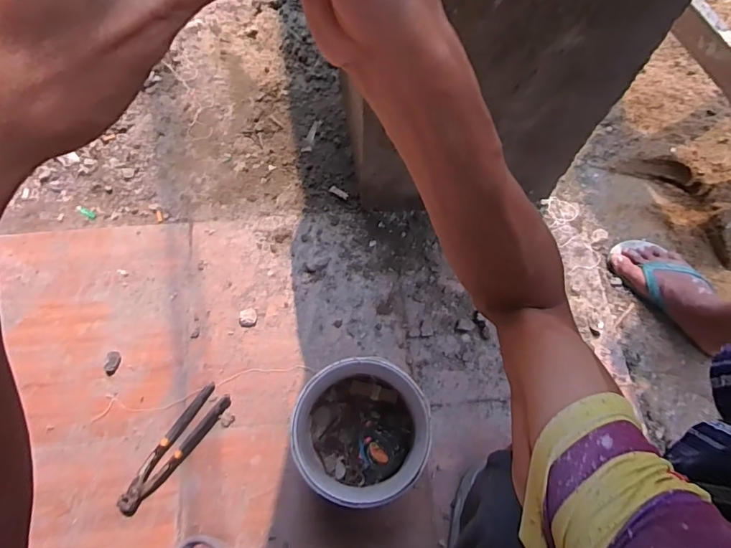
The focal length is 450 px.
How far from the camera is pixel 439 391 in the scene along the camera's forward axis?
0.80 m

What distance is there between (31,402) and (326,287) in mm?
546

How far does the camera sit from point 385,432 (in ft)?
2.31

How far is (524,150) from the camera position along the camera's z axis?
30.25 inches

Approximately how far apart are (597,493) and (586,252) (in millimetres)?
748

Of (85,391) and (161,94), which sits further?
(161,94)

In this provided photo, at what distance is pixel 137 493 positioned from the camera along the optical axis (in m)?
0.71

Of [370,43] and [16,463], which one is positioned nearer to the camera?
[370,43]

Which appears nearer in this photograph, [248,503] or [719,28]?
[248,503]

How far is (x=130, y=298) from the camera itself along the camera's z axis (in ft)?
2.77

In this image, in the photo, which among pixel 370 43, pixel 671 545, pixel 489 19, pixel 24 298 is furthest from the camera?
pixel 24 298

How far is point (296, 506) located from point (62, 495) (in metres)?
0.37

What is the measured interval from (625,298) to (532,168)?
330 mm

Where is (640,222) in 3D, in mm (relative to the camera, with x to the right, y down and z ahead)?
(583, -109, 962)

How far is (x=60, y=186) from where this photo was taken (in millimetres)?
920

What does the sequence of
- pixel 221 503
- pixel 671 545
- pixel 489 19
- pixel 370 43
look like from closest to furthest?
pixel 370 43, pixel 671 545, pixel 489 19, pixel 221 503

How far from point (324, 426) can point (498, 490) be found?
481 millimetres

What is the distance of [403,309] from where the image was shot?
2.803 ft

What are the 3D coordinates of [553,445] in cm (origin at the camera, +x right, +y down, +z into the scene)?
(11.6, 10.7, 28.1)

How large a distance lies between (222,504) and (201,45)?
886 millimetres

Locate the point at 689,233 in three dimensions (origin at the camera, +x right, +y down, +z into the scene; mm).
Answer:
(661, -83, 923)

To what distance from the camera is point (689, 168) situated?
97.5 cm

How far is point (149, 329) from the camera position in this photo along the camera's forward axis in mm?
827
